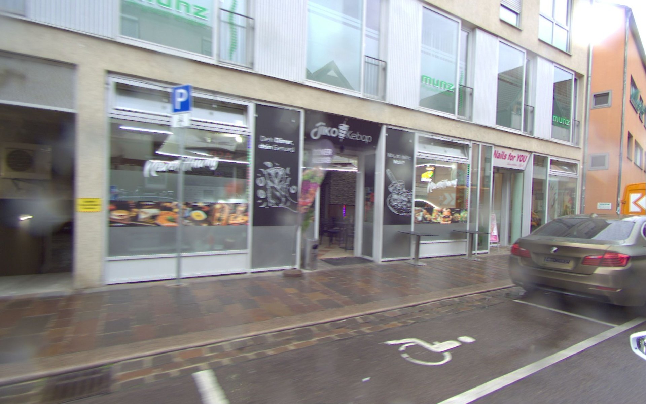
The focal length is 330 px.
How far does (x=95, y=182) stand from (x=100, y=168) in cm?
22

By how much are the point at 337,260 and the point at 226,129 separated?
3.64m

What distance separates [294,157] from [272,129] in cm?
68

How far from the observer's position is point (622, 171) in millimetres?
17876

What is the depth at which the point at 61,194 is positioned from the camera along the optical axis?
1020 cm

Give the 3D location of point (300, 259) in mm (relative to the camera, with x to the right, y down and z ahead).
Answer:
(-545, 1127, 7137)

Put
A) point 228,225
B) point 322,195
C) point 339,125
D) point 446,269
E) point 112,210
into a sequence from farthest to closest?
point 322,195, point 446,269, point 339,125, point 228,225, point 112,210

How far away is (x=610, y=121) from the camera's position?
609 inches

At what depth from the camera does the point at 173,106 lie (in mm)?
5257

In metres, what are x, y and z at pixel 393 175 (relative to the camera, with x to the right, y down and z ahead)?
(1.65, -0.68, 8.04)

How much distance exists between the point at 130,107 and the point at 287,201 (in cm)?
307

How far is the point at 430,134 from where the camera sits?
8.68 metres

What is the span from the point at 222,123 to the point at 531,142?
10.2 m

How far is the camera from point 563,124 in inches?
484

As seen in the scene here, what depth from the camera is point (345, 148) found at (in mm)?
8192

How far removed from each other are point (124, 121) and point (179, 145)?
1.40 metres

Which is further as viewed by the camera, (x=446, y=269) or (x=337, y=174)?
(x=337, y=174)

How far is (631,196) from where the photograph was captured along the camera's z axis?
8589 millimetres

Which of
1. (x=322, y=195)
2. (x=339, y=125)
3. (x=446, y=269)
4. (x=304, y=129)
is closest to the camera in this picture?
(x=304, y=129)

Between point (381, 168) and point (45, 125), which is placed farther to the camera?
point (45, 125)

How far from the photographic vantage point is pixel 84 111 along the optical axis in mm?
4864

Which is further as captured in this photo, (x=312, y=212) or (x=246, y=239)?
(x=312, y=212)

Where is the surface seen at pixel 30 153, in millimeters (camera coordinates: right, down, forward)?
(-8290, -1388, 9294)
